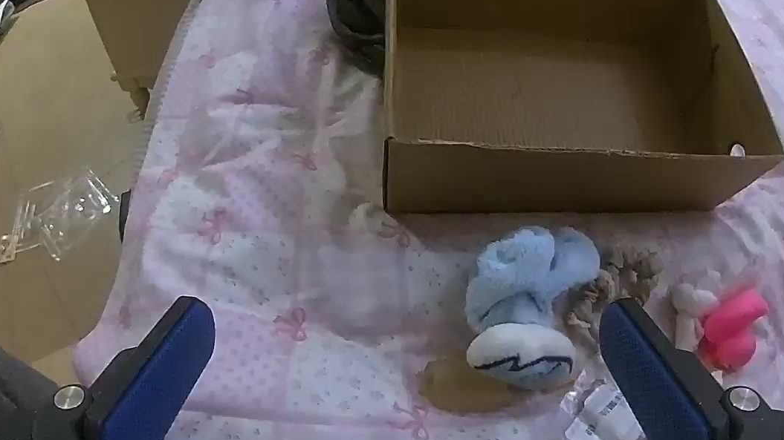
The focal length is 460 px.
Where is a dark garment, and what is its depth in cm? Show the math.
Location: (357, 8)
Opposite edges: (327, 14), (385, 15)
Size in the image = √((385 − 327)² + (15 − 14)²) = 58 px
Real size ≈ 5.4 cm
Distance = focal length × real size / size in the image = 460 × 5.4 / 58 = 42.8 cm
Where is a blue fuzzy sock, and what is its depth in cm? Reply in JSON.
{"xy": [521, 299], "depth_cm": 21.6}
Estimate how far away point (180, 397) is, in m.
0.084
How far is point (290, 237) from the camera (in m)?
0.286
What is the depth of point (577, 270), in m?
0.233
